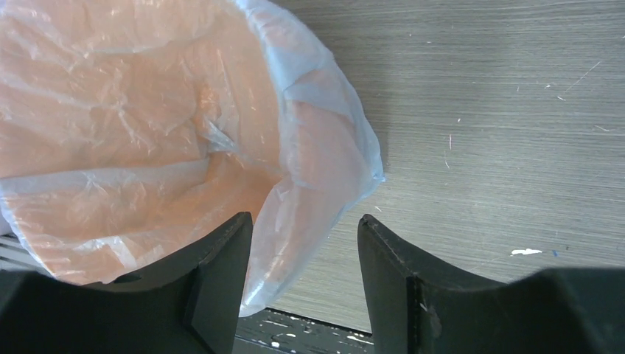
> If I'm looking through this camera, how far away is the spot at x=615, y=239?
0.328 m.
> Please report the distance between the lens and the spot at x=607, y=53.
It's 0.301 m away.
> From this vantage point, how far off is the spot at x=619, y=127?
Around 0.309 m.
